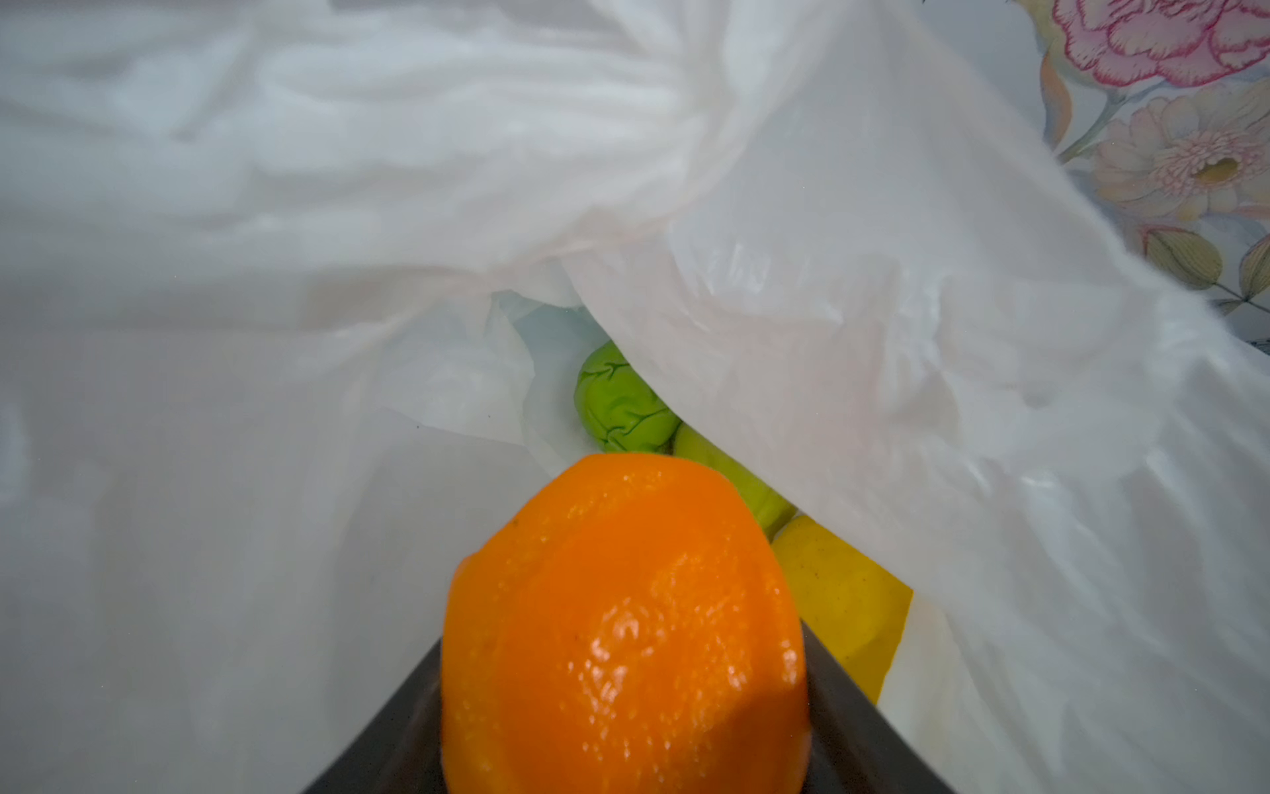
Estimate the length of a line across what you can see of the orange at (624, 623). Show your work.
Actual span ≈ 6.3 cm
Edges: (445, 623), (800, 623)
Span in the image = 800 − 445 = 355 px
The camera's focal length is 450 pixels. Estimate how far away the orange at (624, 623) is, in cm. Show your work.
Depth = focal length × actual span / span in the image = 450 × 6.3 / 355 = 8.0 cm
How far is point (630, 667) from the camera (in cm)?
7.1
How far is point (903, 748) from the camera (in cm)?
6.1
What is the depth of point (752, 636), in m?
0.08
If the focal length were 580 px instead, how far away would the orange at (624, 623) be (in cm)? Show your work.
Depth = focal length × actual span / span in the image = 580 × 6.3 / 355 = 10.3 cm
